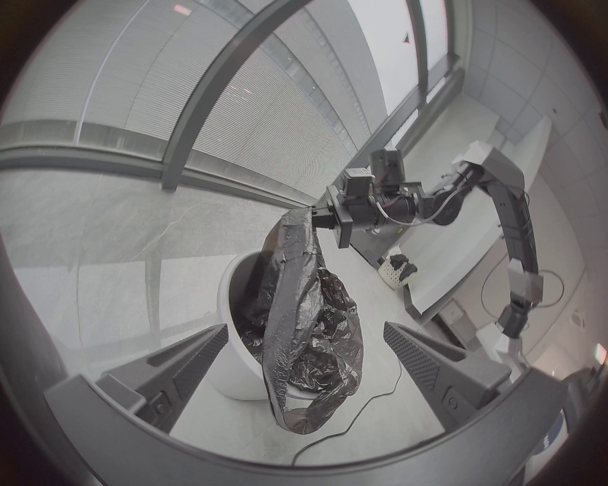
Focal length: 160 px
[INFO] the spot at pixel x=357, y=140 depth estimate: 133.1 cm
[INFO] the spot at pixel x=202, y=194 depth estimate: 70.3 cm
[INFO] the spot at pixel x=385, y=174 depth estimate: 22.7 cm
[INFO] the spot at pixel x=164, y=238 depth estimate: 40.0 cm
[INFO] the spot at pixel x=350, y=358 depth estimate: 17.9 cm
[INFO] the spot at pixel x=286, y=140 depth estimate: 92.3 cm
